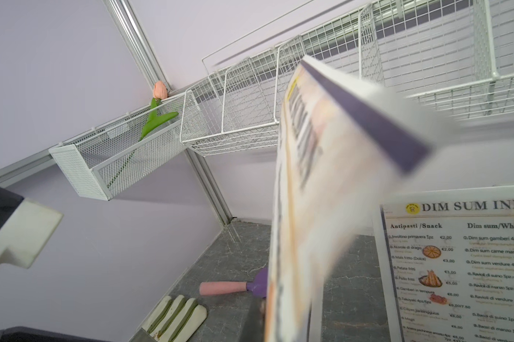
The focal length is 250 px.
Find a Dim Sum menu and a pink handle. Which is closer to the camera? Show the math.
Dim Sum menu: pixel (477, 256), depth ≈ 24.7 cm
Pink handle: pixel (210, 289), depth ≈ 53.0 cm
Compare the depths: 24.7 < 53.0
Answer: Dim Sum menu
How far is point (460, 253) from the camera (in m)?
0.254
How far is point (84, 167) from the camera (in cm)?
41.3
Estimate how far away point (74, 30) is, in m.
0.541
